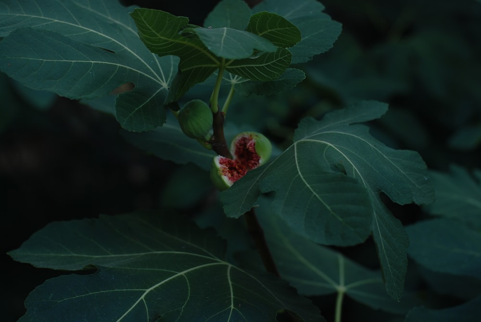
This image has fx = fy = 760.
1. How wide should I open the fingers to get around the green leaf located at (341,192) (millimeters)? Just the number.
180
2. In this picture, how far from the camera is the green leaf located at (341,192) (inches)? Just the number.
27.6
